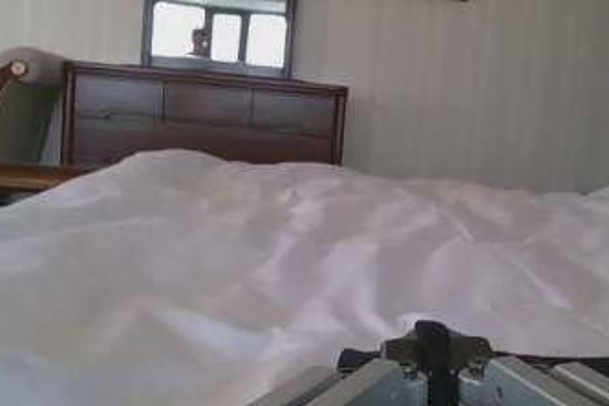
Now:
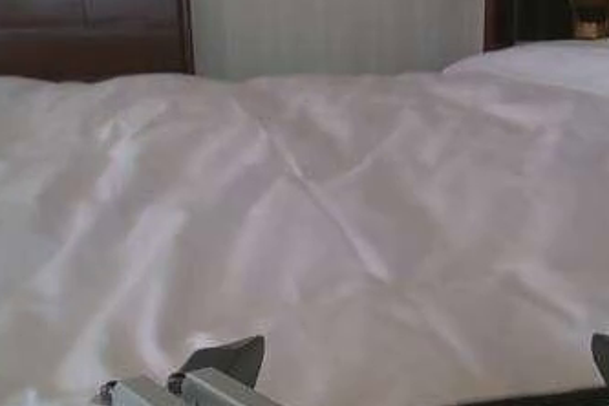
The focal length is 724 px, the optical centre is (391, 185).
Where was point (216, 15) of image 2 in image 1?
[365, 133]
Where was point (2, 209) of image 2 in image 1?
[219, 225]
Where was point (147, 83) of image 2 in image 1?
[316, 168]
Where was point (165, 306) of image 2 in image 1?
[375, 297]
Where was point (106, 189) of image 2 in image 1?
[301, 226]
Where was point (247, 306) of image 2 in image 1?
[446, 308]
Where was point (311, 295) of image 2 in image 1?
[502, 309]
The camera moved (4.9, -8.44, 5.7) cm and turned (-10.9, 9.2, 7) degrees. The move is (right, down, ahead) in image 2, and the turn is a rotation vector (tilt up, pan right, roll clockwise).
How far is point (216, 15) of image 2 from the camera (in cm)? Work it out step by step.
In image 1: (365, 133)
Lens distortion: small
Corrected for the turn = (365, 133) rotated by (10.9, -9.2, -7) degrees = (229, 0)
Shift in y = 0 - 15 = -15 px
Pixels from centre = 0 - 185 = -185 px
Depth = (focal length × move down - pixels from centre × move ahead) / shift = (724 × (-8.44) - (-185) × 5.7) / (-15) = (-6110.56 - (-1054.5)) / (-15) = -5056.06 / (-15) = 337.1 cm
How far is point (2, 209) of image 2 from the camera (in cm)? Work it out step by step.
In image 1: (219, 225)
Lens distortion: small
Corrected for the turn = (219, 225) rotated by (10.9, -9.2, -7) degrees = (87, 115)
Shift in y = 115 - 209 = -94 px
Pixels from centre = 115 - 185 = -70 px
Depth = (focal length × move down - pixels from centre × move ahead) / shift = (724 × (-8.44) - (-70) × 5.7) / (-94) = (-6110.56 - (-399)) / (-94) = -5711.56 / (-94) = 60.8 cm
